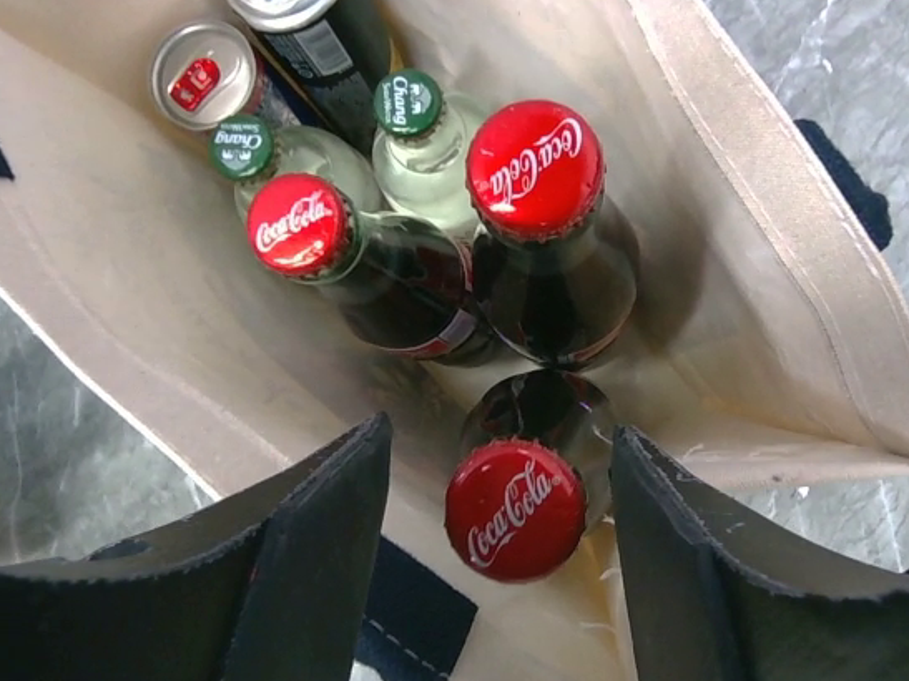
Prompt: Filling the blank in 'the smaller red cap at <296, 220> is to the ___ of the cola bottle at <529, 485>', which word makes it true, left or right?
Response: left

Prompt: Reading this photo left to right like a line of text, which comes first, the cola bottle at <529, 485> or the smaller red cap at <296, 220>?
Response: the smaller red cap

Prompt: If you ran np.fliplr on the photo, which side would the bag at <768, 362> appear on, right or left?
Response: left

